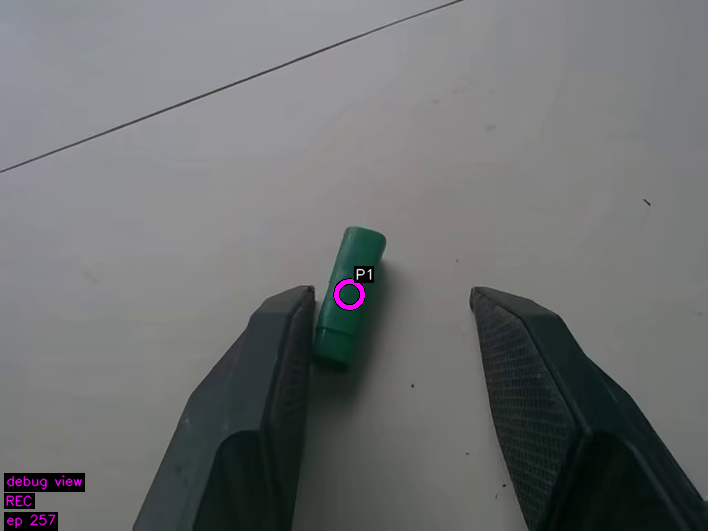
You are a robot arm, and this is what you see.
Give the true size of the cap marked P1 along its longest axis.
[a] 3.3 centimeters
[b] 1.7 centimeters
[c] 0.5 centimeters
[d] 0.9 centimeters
a
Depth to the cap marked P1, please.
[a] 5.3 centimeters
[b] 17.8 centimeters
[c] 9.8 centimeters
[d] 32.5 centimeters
c
